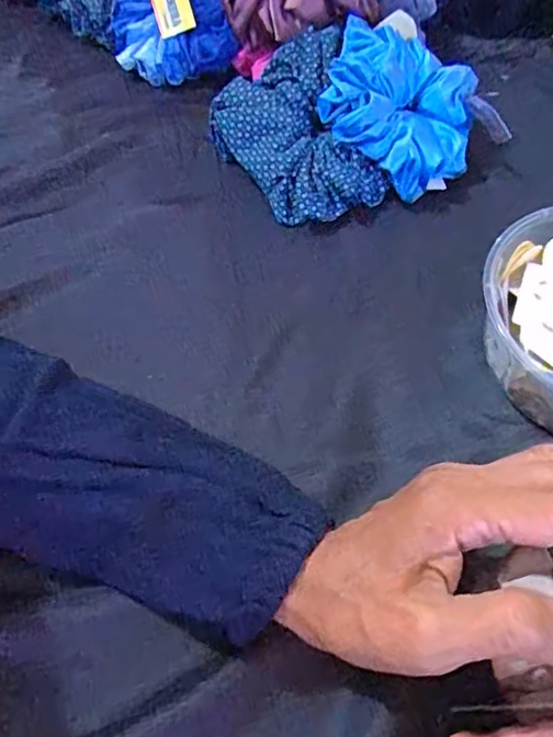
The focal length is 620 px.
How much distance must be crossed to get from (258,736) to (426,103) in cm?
40.2

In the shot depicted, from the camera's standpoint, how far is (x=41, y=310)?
420 millimetres

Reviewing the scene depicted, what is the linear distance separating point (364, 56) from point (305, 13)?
83 millimetres

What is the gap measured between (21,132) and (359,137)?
268 mm

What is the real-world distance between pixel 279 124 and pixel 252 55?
10.6 cm

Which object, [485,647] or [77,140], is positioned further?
[77,140]

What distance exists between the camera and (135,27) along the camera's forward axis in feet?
1.64

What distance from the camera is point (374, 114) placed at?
414 millimetres

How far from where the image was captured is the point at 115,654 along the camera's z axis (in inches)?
11.60

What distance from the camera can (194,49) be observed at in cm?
49.9

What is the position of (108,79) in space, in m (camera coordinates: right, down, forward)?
(-0.145, -0.250, 0.519)

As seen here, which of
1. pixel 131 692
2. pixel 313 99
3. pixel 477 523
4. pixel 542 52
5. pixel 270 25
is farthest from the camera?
pixel 542 52

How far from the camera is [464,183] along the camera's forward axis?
0.46m

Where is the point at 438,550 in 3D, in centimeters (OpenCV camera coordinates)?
(5.8, 6.5, 23.2)

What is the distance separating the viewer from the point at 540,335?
342 mm

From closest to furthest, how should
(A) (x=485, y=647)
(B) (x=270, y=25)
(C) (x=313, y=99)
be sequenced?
(A) (x=485, y=647) → (C) (x=313, y=99) → (B) (x=270, y=25)

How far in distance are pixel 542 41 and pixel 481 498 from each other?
477 mm

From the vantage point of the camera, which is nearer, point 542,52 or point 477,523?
point 477,523

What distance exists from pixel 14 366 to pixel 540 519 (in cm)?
23.8

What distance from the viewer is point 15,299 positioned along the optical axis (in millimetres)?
419

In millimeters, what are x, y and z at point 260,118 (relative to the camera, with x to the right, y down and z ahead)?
(-11, -178, 433)

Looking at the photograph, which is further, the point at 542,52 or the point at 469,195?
the point at 542,52

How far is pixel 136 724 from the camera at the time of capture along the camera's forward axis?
0.911 feet
